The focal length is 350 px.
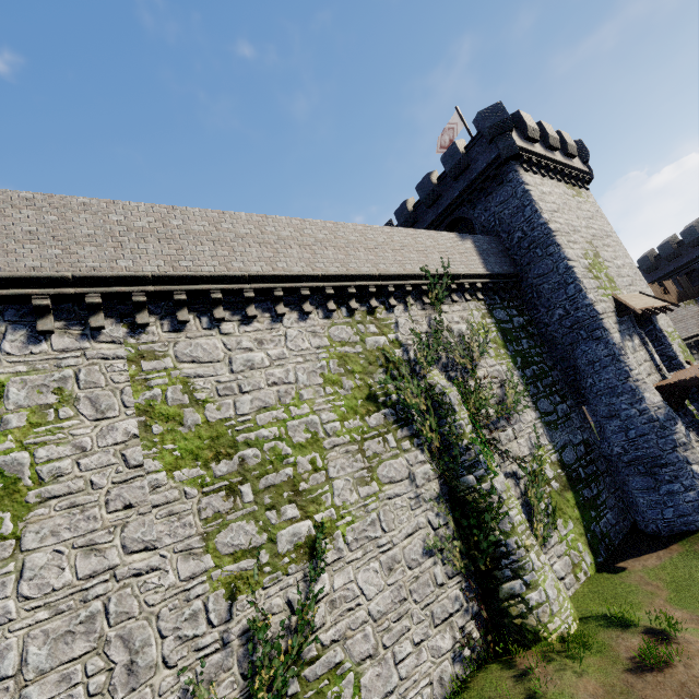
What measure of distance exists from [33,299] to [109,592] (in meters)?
6.69

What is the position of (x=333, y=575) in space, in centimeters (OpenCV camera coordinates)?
(-42, 602, 934)

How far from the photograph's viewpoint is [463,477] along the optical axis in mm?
12156

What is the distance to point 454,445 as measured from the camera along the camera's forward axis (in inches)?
496

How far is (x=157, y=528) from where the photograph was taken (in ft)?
26.0

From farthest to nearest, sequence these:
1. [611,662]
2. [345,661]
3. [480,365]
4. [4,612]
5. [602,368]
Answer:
[602,368] > [480,365] > [611,662] > [345,661] > [4,612]

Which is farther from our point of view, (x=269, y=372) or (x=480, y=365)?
(x=480, y=365)

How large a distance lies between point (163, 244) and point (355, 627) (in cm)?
1174

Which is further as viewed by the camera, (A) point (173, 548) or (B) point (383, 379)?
(B) point (383, 379)

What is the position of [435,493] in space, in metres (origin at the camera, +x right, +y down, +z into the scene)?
(2.93, 4.92, 11.96)

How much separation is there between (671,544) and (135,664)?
1886 cm

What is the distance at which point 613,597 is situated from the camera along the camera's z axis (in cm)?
1259

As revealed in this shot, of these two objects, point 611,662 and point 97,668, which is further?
point 611,662

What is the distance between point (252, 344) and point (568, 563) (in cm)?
1469

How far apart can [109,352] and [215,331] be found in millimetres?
2672

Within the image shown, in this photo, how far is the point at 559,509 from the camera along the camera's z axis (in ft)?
48.2

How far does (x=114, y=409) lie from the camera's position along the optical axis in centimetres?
840

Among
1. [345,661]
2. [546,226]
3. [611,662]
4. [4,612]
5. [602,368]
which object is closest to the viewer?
[4,612]

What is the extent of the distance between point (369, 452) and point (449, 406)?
3.82 meters

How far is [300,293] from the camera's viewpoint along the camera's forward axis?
1211cm

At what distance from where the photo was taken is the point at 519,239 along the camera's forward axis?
19859 mm

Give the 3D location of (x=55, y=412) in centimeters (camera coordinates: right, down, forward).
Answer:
(-660, 141, 783)

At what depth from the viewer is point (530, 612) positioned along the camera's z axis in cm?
1060
